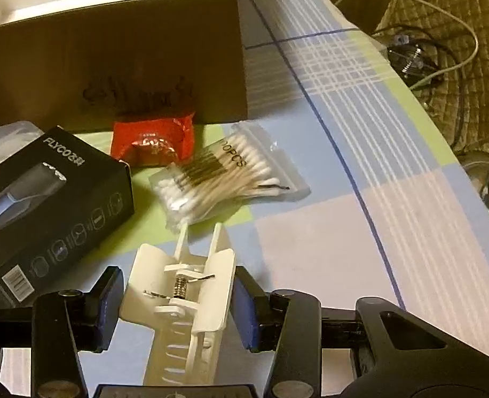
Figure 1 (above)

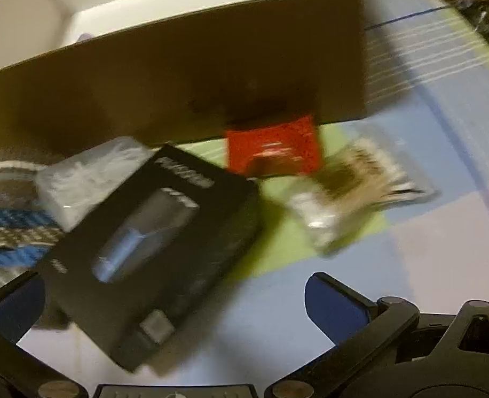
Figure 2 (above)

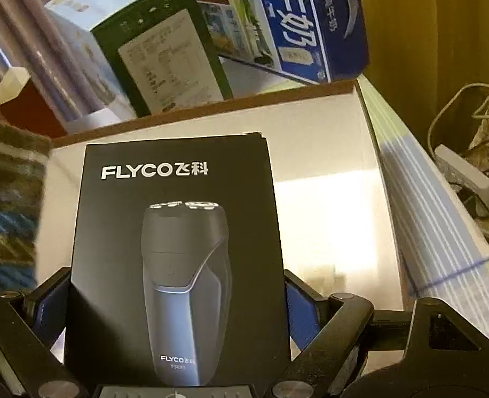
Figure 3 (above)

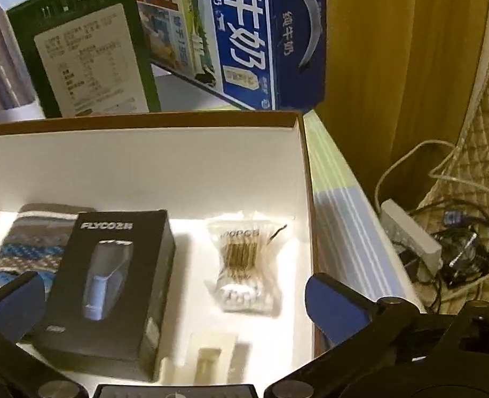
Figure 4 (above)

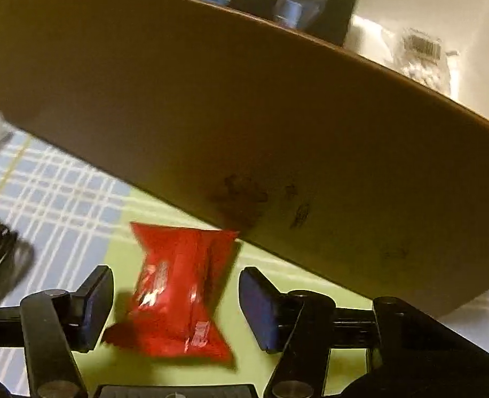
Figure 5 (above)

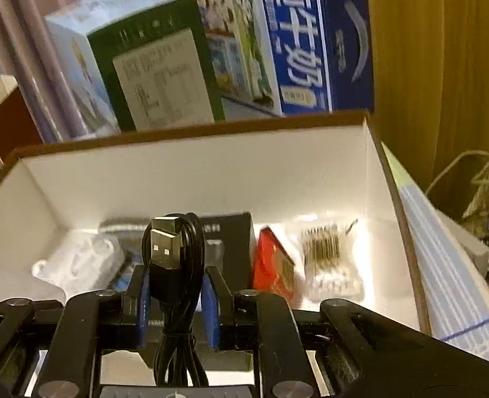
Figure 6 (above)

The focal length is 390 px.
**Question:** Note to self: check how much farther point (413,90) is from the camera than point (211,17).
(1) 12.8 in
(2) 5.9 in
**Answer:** 2

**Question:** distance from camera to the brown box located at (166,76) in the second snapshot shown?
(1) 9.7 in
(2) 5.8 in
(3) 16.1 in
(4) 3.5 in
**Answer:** 1

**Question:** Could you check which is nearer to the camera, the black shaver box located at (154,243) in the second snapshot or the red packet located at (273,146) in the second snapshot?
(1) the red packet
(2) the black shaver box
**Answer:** 2

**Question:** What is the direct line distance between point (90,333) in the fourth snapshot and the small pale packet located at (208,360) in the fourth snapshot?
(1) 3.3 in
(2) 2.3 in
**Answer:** 1

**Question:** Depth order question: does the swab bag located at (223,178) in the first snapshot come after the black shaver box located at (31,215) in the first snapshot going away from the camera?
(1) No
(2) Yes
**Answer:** 2

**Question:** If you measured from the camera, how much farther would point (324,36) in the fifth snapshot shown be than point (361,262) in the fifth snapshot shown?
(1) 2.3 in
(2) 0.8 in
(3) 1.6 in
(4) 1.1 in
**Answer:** 1

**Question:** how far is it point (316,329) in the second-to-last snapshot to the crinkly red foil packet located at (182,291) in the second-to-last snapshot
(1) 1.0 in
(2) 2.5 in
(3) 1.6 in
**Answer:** 2

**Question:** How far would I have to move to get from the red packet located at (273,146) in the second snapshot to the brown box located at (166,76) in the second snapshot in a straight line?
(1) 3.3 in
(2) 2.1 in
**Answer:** 1

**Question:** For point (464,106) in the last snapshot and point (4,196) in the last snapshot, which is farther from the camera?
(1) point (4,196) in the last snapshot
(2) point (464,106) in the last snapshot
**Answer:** 2

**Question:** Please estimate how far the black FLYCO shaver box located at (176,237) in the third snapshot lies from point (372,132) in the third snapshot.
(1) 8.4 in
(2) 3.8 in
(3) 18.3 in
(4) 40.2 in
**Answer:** 1

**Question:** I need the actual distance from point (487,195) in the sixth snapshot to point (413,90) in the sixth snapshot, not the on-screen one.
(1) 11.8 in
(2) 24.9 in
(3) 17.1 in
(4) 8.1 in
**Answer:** 1

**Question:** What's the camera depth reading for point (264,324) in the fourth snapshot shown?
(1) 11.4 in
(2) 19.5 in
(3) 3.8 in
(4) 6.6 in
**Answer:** 1

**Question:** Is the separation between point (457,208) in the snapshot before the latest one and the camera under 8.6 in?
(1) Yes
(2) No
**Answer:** 1

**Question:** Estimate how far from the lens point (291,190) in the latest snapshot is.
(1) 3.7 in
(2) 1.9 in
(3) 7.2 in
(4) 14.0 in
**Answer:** 4

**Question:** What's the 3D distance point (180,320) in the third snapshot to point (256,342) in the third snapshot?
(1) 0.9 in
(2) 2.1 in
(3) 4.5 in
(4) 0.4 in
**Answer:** 1

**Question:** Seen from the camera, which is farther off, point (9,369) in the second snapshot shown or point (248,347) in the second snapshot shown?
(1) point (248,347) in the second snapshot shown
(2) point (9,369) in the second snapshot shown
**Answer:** 1

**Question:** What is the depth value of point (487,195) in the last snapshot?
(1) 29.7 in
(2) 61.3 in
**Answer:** 1

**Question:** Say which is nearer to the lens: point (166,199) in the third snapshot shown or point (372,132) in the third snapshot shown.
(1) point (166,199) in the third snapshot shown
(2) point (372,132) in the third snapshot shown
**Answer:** 1

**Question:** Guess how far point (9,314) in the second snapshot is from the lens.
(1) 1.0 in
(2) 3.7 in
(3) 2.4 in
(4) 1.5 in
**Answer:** 2

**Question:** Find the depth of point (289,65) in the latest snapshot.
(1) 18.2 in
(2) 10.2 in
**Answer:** 1

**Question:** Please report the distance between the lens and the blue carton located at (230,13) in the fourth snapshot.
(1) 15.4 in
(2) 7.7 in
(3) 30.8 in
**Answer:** 1

